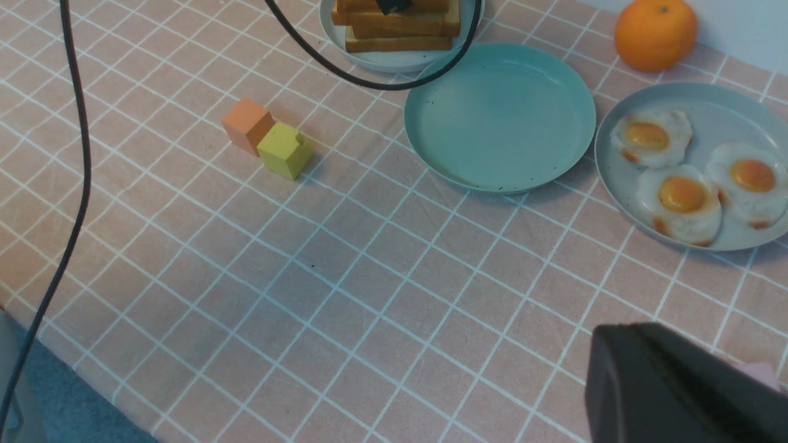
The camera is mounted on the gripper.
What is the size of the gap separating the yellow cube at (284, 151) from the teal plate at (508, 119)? 97 mm.
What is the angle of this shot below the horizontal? 59°.
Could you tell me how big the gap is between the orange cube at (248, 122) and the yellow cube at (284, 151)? 10 mm.
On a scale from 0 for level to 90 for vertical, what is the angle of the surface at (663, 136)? 15°.
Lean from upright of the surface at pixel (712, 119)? 89°.
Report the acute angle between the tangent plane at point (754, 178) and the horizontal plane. 4°.
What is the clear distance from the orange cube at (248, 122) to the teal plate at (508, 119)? 128 mm.
